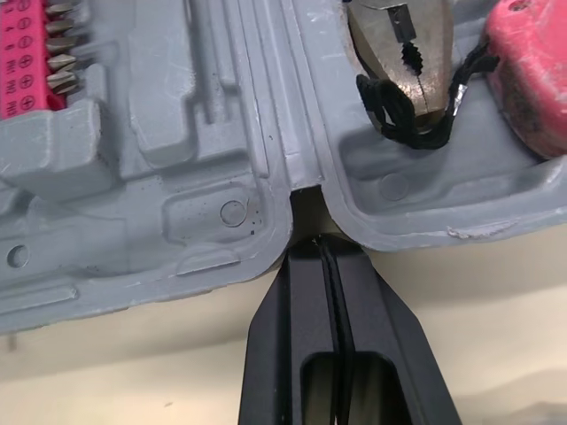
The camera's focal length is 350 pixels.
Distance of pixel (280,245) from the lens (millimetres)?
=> 79
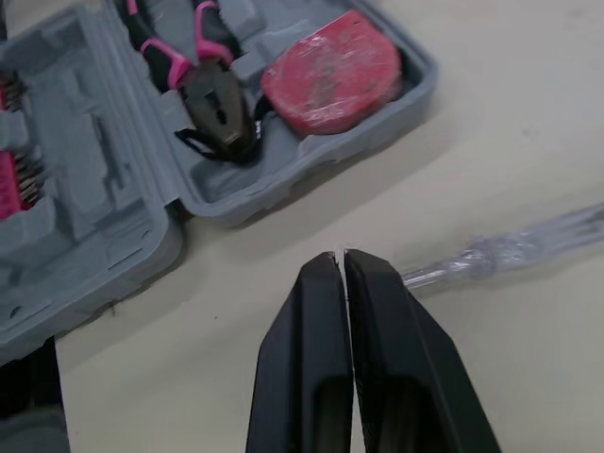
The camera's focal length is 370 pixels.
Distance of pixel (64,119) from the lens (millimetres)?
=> 217
